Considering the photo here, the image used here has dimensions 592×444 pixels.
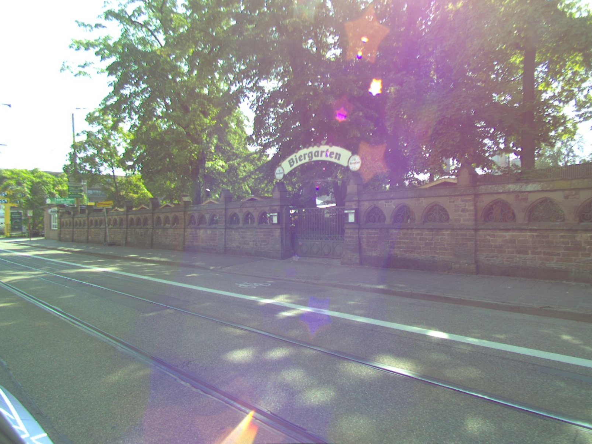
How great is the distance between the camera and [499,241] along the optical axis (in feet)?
29.1

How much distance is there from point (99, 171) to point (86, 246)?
617 cm

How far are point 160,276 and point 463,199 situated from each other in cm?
882

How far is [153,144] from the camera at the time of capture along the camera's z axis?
87.1 ft

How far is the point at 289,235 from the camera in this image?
14114 millimetres

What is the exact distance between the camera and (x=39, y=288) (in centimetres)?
895

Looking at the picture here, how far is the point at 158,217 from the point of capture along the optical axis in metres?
21.0

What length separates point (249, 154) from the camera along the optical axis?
29.4m

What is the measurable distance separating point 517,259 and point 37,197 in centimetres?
5694

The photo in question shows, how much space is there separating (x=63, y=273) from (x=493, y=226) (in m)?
12.7

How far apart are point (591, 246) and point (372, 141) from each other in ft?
28.5

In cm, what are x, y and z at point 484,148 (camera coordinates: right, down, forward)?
(853, -322, 1654)

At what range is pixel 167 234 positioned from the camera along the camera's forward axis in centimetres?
2003

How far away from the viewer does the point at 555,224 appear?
810cm

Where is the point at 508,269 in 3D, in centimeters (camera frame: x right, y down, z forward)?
(507, 110, 872)

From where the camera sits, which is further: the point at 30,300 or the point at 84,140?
the point at 84,140

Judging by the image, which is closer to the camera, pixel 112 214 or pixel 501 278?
pixel 501 278

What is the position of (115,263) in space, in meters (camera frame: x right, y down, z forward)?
(-7.73, 1.76, 16.02)

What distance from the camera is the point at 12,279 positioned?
428 inches

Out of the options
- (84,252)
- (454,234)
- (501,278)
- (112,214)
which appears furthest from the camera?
(112,214)

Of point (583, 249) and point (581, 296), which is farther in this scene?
point (583, 249)

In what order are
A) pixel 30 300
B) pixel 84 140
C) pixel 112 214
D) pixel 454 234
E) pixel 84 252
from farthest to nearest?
1. pixel 84 140
2. pixel 112 214
3. pixel 84 252
4. pixel 454 234
5. pixel 30 300

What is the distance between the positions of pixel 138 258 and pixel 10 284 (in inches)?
288
